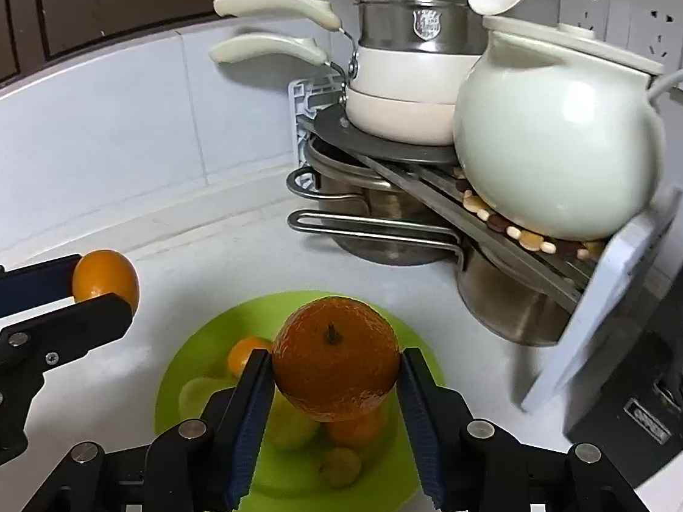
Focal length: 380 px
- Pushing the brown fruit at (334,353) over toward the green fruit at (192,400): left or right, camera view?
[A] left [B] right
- [A] left
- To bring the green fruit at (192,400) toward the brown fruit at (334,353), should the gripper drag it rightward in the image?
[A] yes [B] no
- [A] yes
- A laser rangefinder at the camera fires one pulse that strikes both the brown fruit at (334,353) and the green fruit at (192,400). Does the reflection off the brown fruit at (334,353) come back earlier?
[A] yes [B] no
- [A] yes
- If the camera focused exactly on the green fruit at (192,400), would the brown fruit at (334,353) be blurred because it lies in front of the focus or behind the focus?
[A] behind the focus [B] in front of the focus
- [B] in front of the focus
